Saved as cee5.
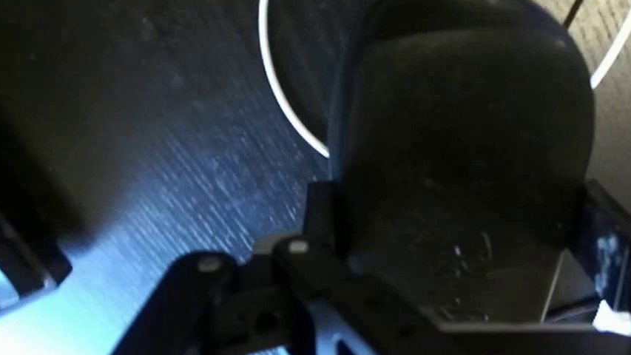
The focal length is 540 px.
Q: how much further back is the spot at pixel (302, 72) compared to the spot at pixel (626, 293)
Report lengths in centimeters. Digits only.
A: 10.6
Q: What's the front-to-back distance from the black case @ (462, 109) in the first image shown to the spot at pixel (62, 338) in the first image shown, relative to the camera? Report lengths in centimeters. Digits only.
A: 17.1
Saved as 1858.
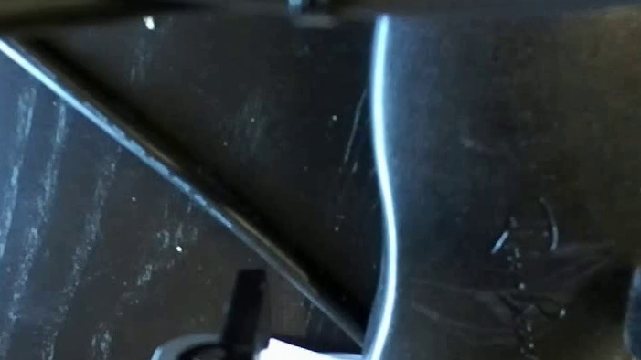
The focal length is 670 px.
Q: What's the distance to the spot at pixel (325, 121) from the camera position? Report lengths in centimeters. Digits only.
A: 20.0
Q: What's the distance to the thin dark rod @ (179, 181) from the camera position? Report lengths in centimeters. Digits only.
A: 20.3
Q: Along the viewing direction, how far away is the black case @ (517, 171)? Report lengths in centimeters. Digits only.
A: 15.3
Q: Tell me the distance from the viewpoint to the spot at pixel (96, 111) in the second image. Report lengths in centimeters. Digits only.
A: 19.9
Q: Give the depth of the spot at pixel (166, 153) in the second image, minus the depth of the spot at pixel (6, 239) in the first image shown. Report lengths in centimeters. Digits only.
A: -5.7
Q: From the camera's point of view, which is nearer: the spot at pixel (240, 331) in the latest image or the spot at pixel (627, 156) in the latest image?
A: spot at pixel (240, 331) in the latest image
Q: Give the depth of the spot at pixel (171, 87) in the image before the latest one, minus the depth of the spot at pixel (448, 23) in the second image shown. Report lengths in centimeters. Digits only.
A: 9.4
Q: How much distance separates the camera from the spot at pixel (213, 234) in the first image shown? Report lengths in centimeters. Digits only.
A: 27.4
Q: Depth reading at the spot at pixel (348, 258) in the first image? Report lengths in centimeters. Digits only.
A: 15.9
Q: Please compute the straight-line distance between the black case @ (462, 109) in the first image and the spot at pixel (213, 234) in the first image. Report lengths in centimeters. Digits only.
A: 16.6
